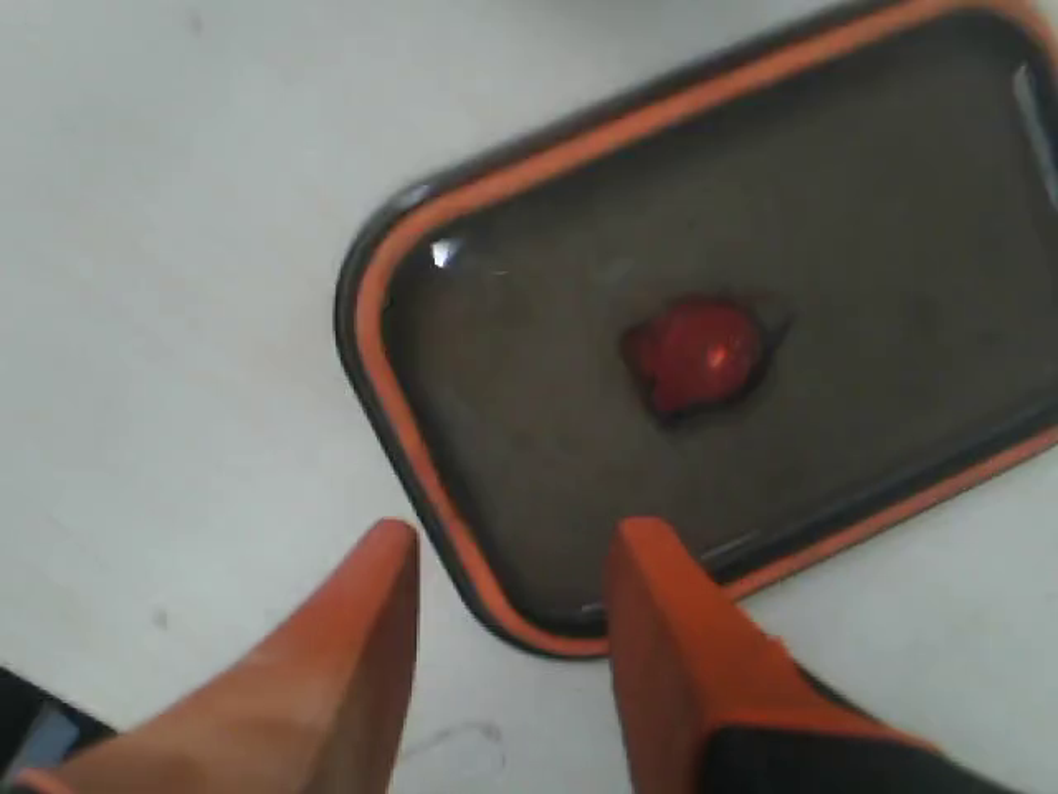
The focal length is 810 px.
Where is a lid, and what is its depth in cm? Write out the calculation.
Location: (860, 232)
Opposite edges: (650, 83), (846, 546)
Apparent size = √((846 − 650)² + (546 − 83)²) = 503 px
Physical size ≈ 14.7 cm
Distance from the camera = focal length × physical size ÷ apparent size = 810 × 14.7 ÷ 503 = 23.7 cm
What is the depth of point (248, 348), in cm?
21.1
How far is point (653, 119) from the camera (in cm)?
21.1
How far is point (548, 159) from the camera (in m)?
0.205
